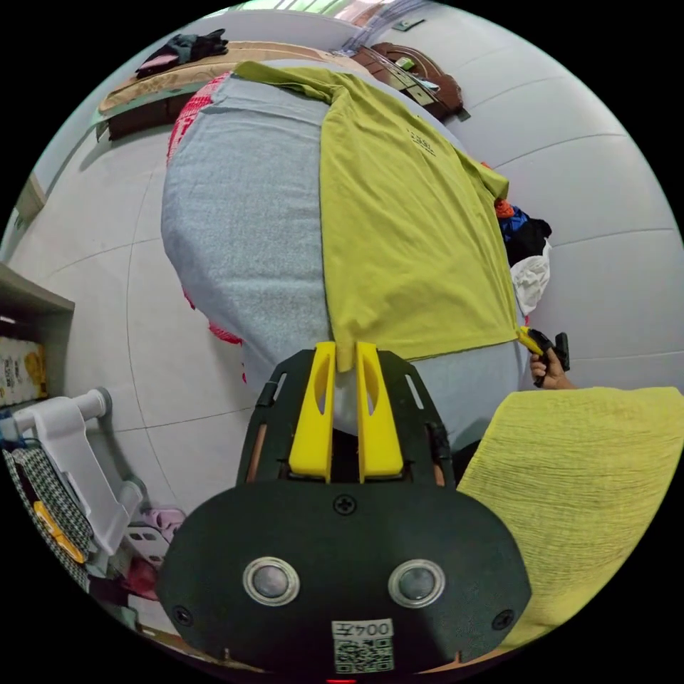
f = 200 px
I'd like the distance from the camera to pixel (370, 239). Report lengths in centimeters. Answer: About 24.0 centimeters.
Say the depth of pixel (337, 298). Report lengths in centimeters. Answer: About 20.3 centimeters.
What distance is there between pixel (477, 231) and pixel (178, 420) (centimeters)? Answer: About 139.0 centimeters.
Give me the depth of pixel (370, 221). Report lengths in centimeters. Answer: About 23.7 centimeters.
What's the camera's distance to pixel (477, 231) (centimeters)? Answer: About 38.0 centimeters.
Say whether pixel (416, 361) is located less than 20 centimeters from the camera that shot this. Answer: No.
